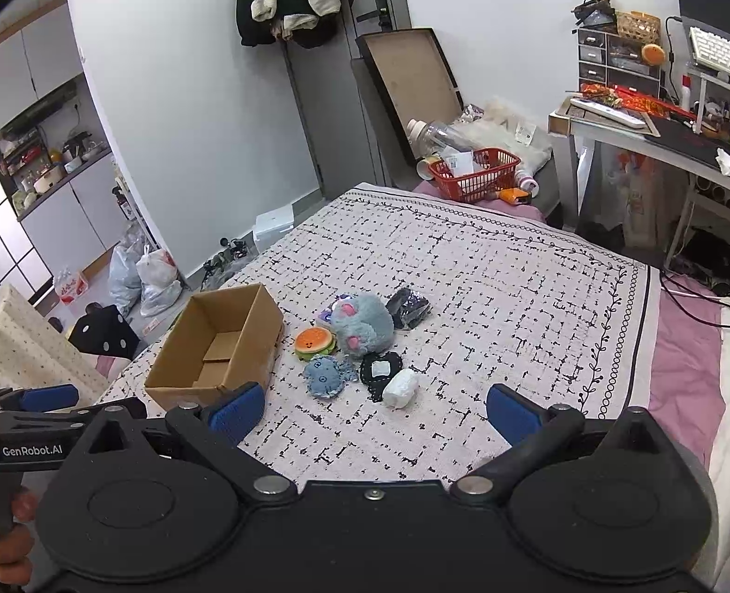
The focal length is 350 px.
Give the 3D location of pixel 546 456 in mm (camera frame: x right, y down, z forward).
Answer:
(40, 35, 63)

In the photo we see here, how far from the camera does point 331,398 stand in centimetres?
43.9

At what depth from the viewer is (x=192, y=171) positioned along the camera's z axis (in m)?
1.342

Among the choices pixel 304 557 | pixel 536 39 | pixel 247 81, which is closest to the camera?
pixel 304 557

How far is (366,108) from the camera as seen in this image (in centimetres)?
84.6

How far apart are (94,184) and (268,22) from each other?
1725 mm

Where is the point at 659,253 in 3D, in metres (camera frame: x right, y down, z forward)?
(0.790, -0.122, 0.679)

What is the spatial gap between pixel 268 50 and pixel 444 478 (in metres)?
1.794

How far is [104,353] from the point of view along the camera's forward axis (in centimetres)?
106.0

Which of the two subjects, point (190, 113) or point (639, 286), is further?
point (190, 113)

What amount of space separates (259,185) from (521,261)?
143.4 cm

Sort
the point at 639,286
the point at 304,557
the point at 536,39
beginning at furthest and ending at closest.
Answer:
the point at 536,39 > the point at 639,286 > the point at 304,557

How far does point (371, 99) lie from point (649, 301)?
2.678ft

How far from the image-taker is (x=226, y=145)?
55.63 inches

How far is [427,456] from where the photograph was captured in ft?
1.152

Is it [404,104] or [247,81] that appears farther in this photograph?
[247,81]

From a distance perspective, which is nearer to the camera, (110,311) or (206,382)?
(206,382)

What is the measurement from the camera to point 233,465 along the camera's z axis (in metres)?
0.060

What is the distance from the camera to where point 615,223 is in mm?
814

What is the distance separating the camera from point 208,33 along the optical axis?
3.525 ft

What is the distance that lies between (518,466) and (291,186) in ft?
6.145

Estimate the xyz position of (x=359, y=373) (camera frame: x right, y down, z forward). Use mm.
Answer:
(-7, 103, 457)

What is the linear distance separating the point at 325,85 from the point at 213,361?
54.39 inches
